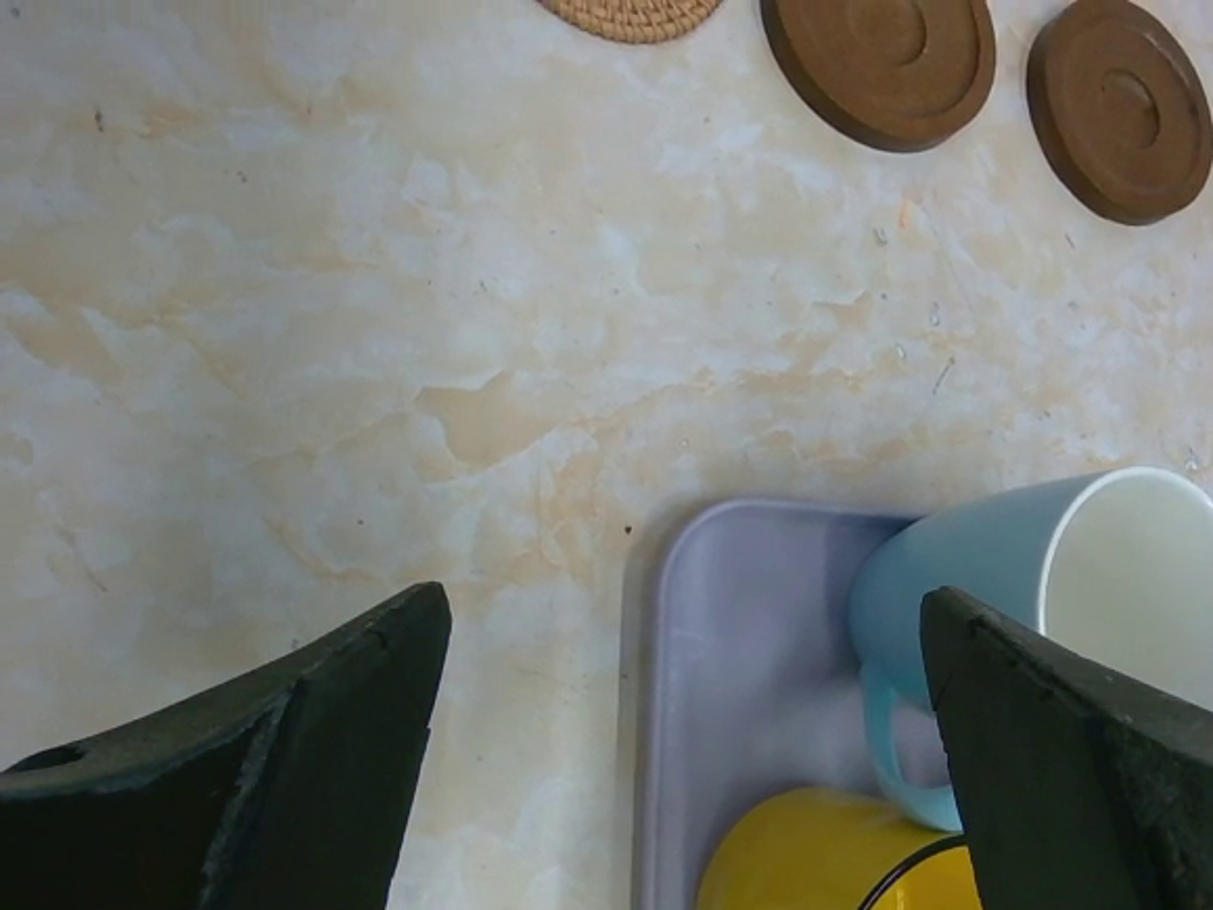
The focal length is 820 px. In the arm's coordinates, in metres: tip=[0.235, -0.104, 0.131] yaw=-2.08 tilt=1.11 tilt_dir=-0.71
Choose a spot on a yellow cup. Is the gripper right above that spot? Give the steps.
Yellow cup: at (833, 900)
Where the gripper would land: (551, 633)
Gap right in the picture ~ 0.055 m
Gap up in the picture ~ -0.066 m
Picture right, in the arm's axes = (cos(yaw), sin(yaw)) = (cos(-2.08), sin(-2.08)) = (-0.487, -0.873)
Picture up, in the arm's axes = (-sin(yaw), cos(yaw)) = (0.873, -0.487)
Move = gap right * picture right + gap up * picture up = 0.055 * (-0.487, -0.873) + (-0.066) * (0.873, -0.487) = (-0.084, -0.016) m
New position = tip + move = (0.235, -0.104) + (-0.084, -0.016) = (0.151, -0.120) m
Distance to move = sqrt((-0.084)**2 + (-0.016)**2) = 0.086 m
Lined up (within 0.02 m)? 0.086 >= 0.02, so no
